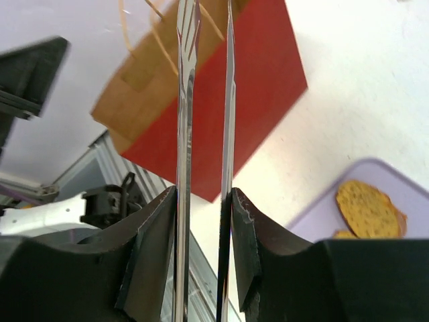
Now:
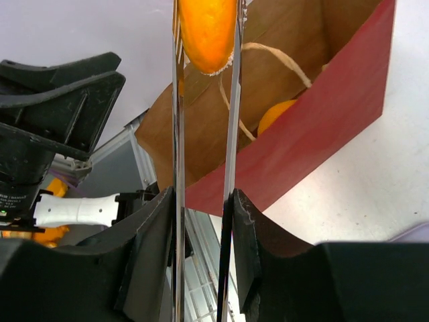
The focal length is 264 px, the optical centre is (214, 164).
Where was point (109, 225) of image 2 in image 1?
[78, 222]
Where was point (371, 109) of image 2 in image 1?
[294, 79]
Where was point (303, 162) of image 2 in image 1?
[247, 129]
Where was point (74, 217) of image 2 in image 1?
[41, 222]
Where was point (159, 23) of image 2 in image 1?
[109, 42]
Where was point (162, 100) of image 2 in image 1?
[113, 86]
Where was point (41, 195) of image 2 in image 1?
[6, 209]
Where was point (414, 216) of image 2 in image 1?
[348, 160]
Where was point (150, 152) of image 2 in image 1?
[107, 128]
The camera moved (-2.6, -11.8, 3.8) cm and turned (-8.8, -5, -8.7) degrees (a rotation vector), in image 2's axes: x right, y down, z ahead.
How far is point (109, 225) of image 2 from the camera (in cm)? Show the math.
Same point in image 1: (78, 222)
Lens distortion: small
Without the rotation = (78, 222) rotated by (8.8, 5, 8.7) degrees = (104, 161)
Shift in y = 161 - 225 = -64 px
Pixels from centre = 161 - 164 = -3 px
Depth = (focal length · move down - pixels from centre · move ahead) / shift = (264 · (-11.8) - (-3) · 3.8) / (-64) = (-3115.2 - (-11.4)) / (-64) = -3103.8 / (-64) = 48.5 cm
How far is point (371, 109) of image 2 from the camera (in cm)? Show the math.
Same point in image 1: (294, 79)
Lens distortion: small
Without the rotation = (294, 79) rotated by (8.8, 5, 8.7) degrees = (342, 44)
Shift in y = 44 - 109 = -65 px
Pixels from centre = 44 - 164 = -120 px
Depth = (focal length · move down - pixels from centre · move ahead) / shift = (264 · (-11.8) - (-120) · 3.8) / (-65) = (-3115.2 - (-456)) / (-65) = -2659.2 / (-65) = 40.9 cm
